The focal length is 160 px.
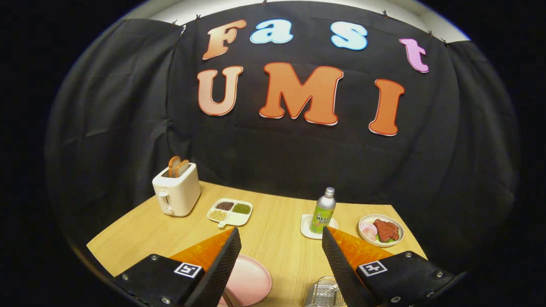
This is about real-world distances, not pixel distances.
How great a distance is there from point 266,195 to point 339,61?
75.8 cm

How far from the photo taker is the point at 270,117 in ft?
2.344

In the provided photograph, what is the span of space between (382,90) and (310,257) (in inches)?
30.54

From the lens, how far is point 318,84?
618 millimetres

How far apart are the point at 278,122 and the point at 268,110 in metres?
0.071

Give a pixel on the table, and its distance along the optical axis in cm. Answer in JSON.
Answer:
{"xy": [282, 226], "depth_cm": 50.2}

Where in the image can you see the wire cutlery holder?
(323, 293)

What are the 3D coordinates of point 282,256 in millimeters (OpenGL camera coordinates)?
(21, -322, -368)

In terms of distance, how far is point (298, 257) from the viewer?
0.362 m

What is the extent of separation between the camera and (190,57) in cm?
72.8

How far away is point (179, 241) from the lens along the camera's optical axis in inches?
14.82

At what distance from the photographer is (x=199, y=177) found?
3.138 feet

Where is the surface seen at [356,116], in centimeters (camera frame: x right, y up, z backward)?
(34.8, 18.7, -61.9)

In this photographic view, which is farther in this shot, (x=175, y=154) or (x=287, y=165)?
(x=175, y=154)

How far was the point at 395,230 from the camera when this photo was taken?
1.283 ft

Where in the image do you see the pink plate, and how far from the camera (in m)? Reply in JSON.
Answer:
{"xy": [250, 279], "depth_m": 0.273}

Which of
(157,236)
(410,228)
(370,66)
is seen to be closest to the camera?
(157,236)

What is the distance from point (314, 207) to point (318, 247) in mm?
241

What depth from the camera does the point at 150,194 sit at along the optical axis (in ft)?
2.787

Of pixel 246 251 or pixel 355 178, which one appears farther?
pixel 355 178
